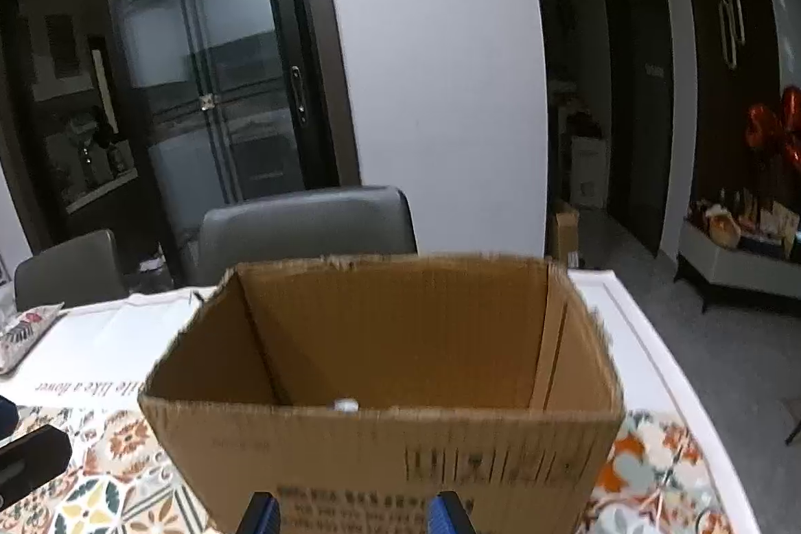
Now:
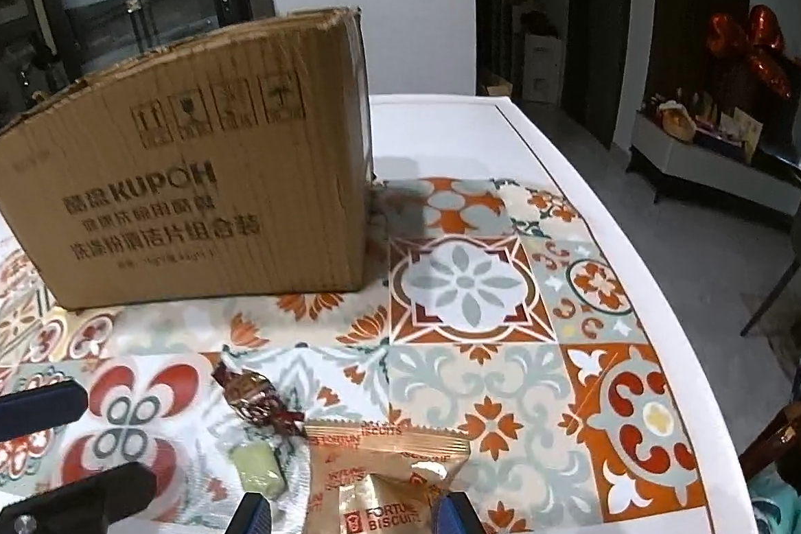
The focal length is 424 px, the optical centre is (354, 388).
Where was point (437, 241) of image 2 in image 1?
[601, 504]
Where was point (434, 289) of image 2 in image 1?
out of view
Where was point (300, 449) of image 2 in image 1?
out of view
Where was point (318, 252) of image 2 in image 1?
out of view
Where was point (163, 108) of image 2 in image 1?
[445, 457]
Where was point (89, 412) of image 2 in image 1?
out of view
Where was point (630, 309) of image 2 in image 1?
out of view
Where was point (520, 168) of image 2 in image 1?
[646, 389]
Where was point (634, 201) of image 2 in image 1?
[683, 311]
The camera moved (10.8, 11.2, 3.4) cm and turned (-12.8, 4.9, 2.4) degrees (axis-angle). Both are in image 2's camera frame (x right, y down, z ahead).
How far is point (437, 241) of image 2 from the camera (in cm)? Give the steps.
In image 1: (601, 504)
Lens distortion: too large to triangulate
Estimated depth: about 26.3 cm
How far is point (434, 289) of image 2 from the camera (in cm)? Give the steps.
In image 1: out of view, so can't triangulate
Estimated depth: about 23.5 cm
